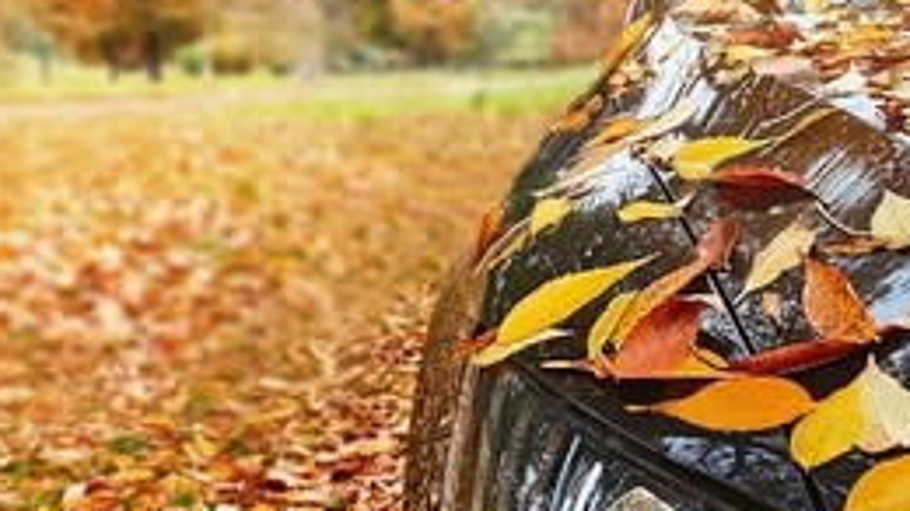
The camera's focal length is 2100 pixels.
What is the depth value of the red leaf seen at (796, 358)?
906 mm
